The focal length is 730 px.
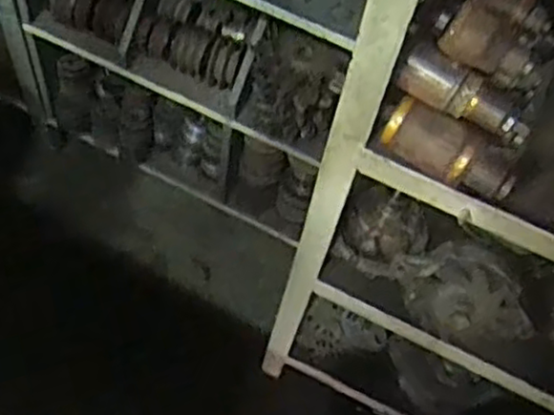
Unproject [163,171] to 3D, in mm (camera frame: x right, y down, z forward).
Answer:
(-234, -75, 1493)

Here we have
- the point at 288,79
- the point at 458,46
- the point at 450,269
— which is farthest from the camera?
the point at 288,79

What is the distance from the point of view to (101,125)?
1.47 meters

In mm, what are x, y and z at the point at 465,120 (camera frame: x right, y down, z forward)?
(184, -85, 722)

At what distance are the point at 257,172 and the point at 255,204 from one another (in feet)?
0.27

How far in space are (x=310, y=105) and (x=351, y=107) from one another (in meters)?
0.39

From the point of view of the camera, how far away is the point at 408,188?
0.77 meters

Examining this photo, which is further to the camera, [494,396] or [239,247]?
[239,247]

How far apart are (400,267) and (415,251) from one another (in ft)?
0.15

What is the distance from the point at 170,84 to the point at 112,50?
120 millimetres

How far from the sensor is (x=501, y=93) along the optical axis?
0.73m

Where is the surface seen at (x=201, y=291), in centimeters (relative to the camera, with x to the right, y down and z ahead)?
(-16.9, 18.7, 161.1)

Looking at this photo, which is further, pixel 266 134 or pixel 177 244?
pixel 177 244

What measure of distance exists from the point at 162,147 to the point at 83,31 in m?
0.30

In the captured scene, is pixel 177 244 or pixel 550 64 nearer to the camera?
pixel 550 64

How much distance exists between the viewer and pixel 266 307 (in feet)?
5.05

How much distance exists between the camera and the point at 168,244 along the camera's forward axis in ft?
5.35

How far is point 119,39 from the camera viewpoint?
4.018ft

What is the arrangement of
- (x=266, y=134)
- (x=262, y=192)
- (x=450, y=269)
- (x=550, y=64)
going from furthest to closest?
1. (x=262, y=192)
2. (x=266, y=134)
3. (x=450, y=269)
4. (x=550, y=64)

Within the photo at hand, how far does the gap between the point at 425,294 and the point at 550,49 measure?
0.36 metres

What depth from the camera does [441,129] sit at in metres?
0.73

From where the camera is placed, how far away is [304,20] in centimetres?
96.8

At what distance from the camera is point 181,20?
47.68 inches
